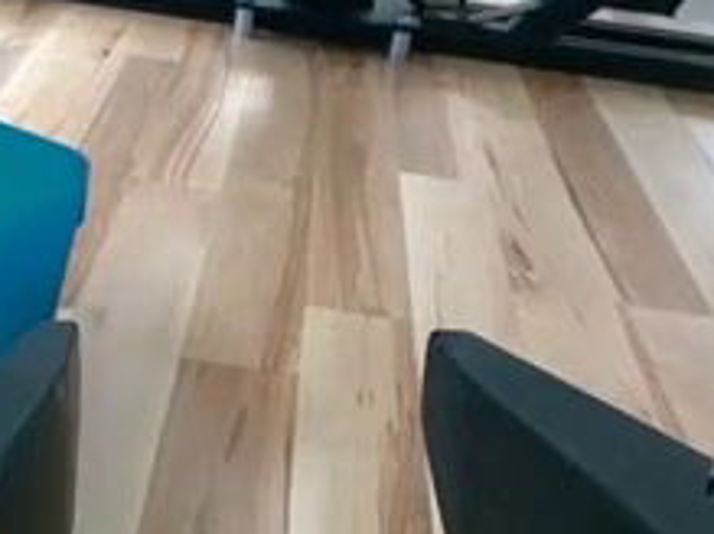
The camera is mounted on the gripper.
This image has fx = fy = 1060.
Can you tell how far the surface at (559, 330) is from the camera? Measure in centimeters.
~46.6 cm
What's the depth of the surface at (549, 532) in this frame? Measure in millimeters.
~86 mm
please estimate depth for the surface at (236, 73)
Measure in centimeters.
~67.5 cm
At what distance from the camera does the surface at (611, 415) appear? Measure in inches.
~3.6 in
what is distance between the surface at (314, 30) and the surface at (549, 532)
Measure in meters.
~0.704 m
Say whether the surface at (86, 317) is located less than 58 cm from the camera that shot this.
yes
